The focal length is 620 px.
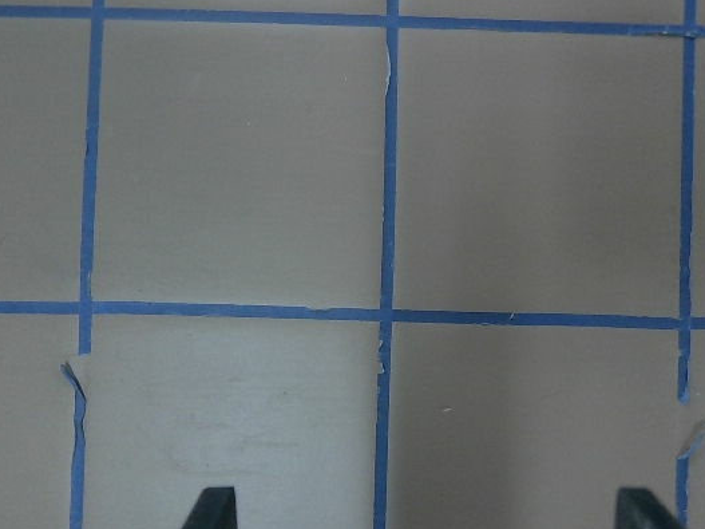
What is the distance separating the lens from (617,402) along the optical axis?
489mm

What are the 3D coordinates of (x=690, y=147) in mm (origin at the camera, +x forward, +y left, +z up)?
(496, -276, 95)

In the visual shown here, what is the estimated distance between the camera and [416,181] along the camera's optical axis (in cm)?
50.1

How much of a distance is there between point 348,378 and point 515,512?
0.172 m

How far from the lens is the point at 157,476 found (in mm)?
496

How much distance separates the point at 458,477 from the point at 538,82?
0.326 meters

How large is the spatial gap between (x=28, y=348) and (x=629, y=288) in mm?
486

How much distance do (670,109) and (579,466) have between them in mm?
300

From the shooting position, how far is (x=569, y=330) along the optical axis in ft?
1.617

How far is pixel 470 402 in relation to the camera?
0.492 m

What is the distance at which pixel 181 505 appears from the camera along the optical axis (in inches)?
19.46

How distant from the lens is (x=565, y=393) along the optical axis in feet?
1.609

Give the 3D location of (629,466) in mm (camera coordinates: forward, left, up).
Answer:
(487, -223, -163)

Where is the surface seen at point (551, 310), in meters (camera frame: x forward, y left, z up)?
(0.494, -0.161, -0.037)

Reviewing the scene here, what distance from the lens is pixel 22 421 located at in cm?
50.1

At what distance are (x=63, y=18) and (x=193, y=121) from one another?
0.136 meters

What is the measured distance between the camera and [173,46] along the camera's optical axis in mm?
511

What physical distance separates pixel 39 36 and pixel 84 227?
6.29 inches
